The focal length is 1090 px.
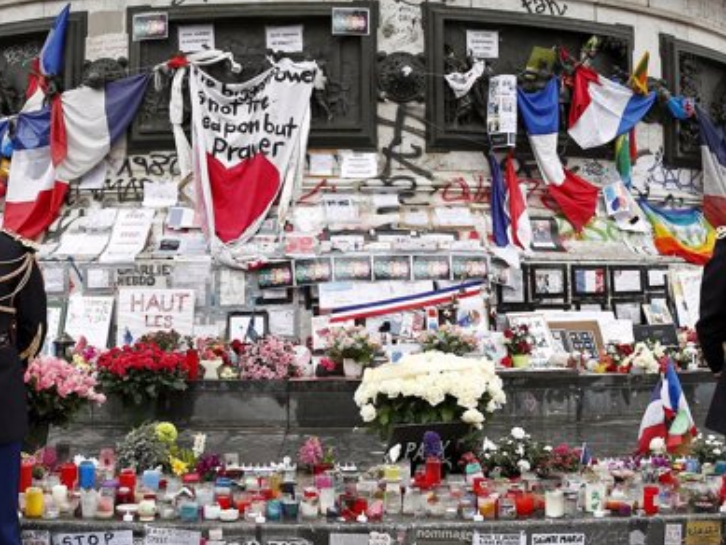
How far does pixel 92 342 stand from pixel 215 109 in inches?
134

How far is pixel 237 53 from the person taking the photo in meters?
14.2

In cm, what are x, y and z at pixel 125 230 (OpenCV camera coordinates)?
(-299, -53, 1361)

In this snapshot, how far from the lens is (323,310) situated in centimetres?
1270

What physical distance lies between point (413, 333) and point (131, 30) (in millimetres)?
5664

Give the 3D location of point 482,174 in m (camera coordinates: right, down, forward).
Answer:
(1.57, -1.29, 14.42)

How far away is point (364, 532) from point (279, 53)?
9.53 m

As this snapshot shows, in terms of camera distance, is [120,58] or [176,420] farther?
[120,58]

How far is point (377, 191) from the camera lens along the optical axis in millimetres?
13860

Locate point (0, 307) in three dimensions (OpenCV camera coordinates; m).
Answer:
(-1.89, 0.18, 5.61)

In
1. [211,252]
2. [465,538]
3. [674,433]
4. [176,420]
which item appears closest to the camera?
[465,538]

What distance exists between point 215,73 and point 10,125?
118 inches

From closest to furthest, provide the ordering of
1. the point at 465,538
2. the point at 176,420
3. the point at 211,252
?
the point at 465,538
the point at 176,420
the point at 211,252

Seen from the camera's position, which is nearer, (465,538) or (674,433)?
(465,538)

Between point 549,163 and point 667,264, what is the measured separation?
79.9 inches

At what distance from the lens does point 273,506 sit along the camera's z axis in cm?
578

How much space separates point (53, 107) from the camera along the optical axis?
564 inches

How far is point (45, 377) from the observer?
7132 mm

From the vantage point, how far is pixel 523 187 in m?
14.5

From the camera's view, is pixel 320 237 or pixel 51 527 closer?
pixel 51 527

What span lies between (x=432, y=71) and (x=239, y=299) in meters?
3.98

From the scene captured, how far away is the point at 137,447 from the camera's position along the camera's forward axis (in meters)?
6.88

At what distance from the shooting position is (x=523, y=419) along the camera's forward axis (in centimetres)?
1135
